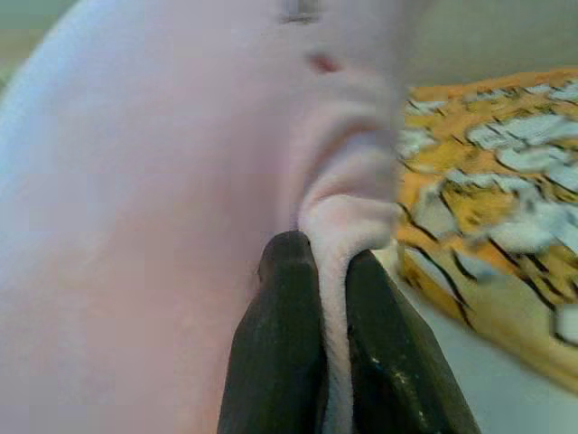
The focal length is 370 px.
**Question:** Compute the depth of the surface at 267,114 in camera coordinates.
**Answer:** 10.5 centimetres.

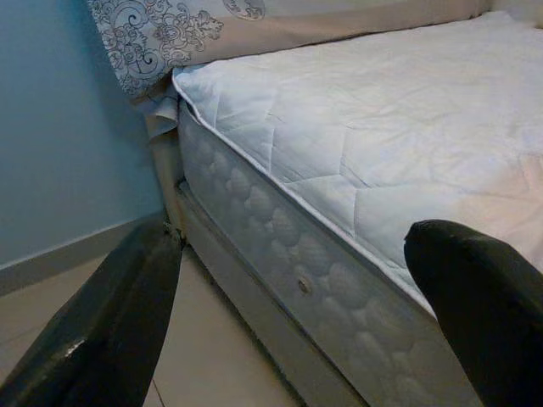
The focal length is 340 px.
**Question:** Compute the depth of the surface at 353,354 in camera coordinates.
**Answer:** 45.4 centimetres.

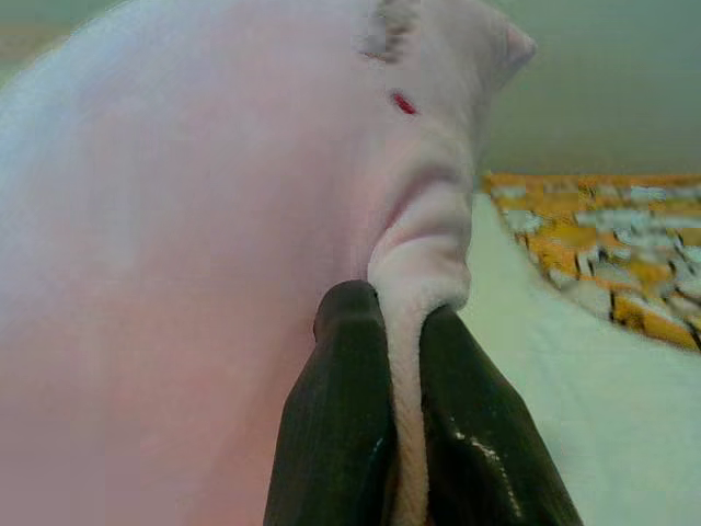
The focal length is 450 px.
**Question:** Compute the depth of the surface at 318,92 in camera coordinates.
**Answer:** 11.6 centimetres.

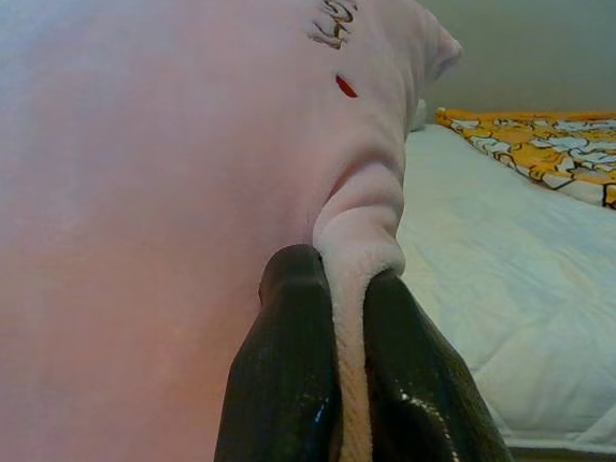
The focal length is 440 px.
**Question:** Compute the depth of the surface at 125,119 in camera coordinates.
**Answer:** 10.6 centimetres.

